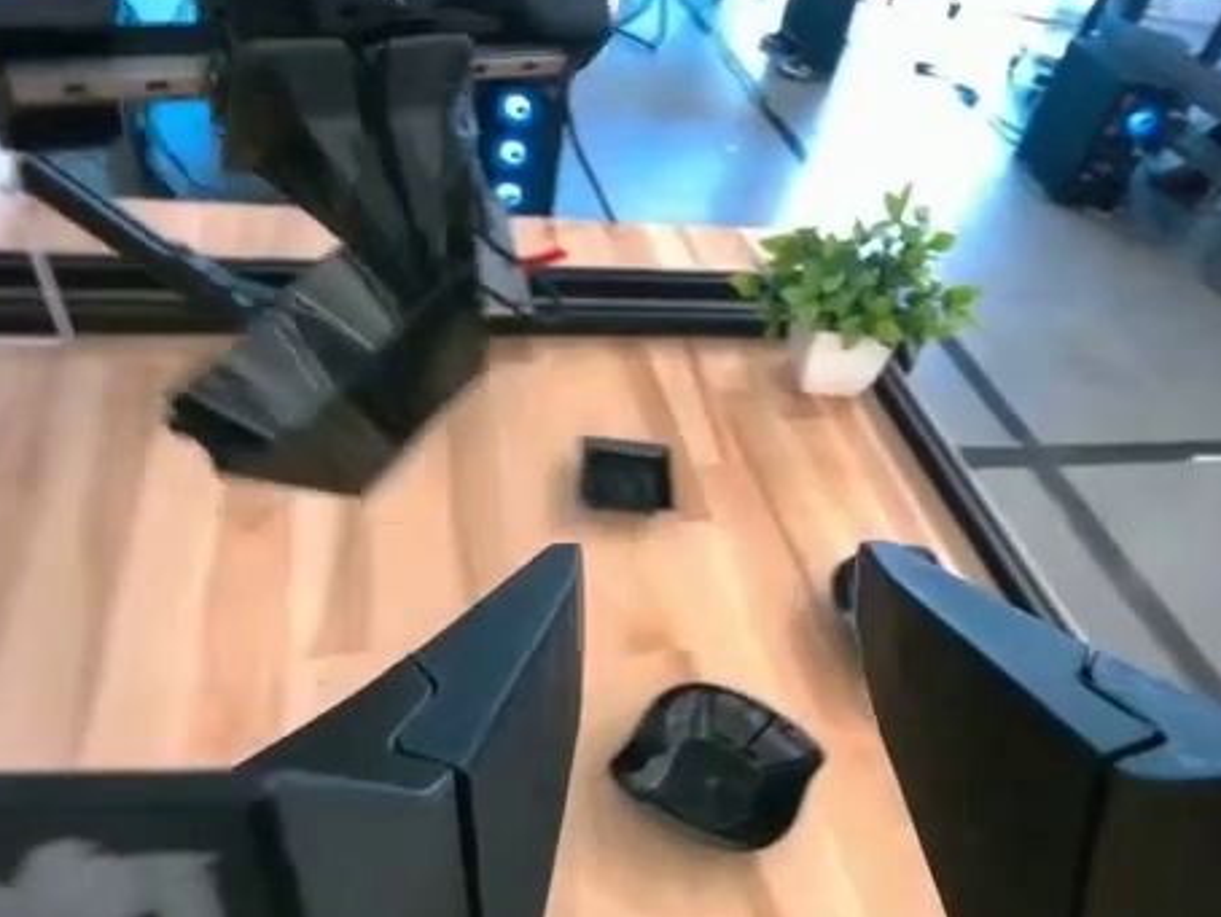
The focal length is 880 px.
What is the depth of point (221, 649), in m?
0.453
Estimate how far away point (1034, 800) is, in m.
0.068
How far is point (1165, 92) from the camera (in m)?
3.132
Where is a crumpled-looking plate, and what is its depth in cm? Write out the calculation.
Pixel: (716, 765)
Edges: (640, 719), (800, 808)
Size in the image = √((800 − 640)² + (808 − 719)²) = 183 px
True size ≈ 8.9 cm
Distance from the camera = focal length × true size ÷ size in the image = 880 × 8.9 ÷ 183 = 42.8 cm
